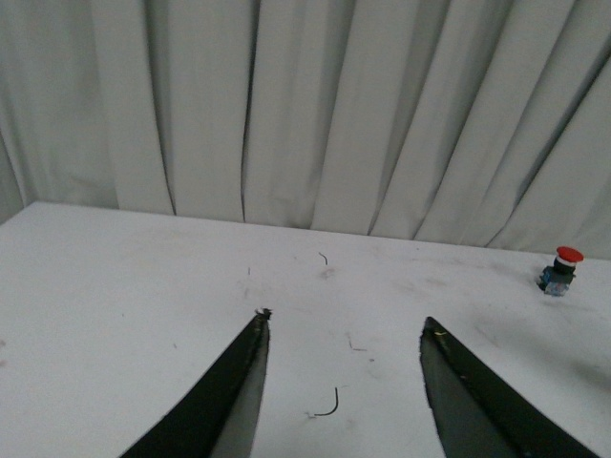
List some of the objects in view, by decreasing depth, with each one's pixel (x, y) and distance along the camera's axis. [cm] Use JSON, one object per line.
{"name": "red emergency stop button", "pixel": [572, 255], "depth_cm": 58.5}
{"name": "gray curtain", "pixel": [473, 122], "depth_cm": 55.3}

